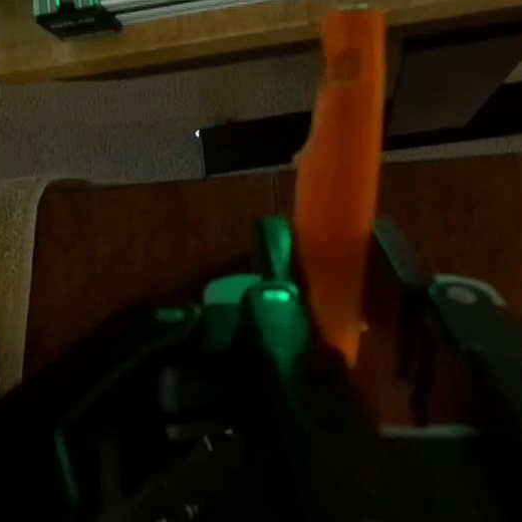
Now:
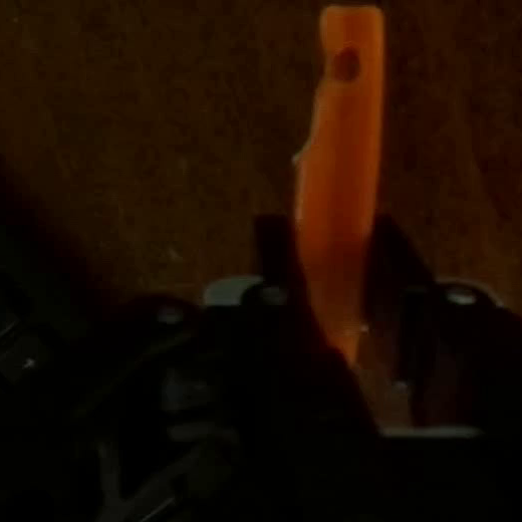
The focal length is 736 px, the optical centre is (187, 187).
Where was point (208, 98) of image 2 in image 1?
hidden
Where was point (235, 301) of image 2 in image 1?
on the gripper
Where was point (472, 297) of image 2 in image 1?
on the gripper
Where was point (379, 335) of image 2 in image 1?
on the gripper
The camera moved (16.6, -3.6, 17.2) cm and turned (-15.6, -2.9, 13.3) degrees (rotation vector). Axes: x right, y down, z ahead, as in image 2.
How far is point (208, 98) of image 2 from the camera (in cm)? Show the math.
Match in image 1: hidden, so can't triangulate
Estimated depth ~ 20.6 cm
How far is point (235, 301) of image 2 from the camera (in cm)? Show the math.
Match in image 1: it moves with the camera, so can't triangulate
Estimated depth ~ 13.0 cm
